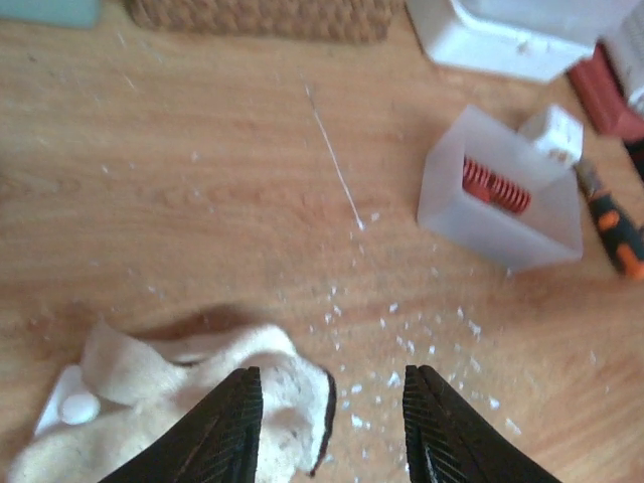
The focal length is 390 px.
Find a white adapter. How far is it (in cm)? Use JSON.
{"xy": [551, 133], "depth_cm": 44.6}
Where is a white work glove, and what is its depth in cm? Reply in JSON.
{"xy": [181, 387], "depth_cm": 20.2}
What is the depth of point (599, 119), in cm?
60.0
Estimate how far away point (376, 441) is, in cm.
28.7
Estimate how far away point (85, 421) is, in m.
0.195
